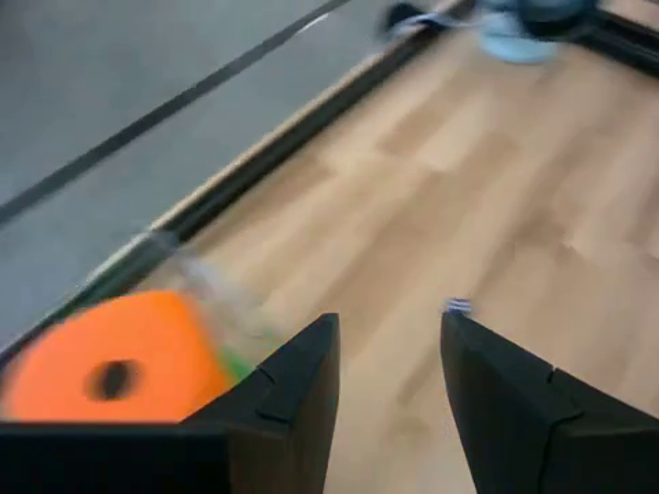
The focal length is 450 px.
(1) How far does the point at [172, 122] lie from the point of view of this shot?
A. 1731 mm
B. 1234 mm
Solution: A
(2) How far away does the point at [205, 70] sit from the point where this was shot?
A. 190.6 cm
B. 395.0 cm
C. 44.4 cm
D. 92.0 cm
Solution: A
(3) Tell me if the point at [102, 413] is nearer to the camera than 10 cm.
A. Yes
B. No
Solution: B
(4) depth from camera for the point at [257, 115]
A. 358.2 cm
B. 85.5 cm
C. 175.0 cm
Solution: C
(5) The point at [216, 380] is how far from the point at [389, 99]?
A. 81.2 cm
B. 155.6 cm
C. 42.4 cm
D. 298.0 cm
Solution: C
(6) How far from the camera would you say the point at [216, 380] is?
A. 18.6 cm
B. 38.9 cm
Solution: A
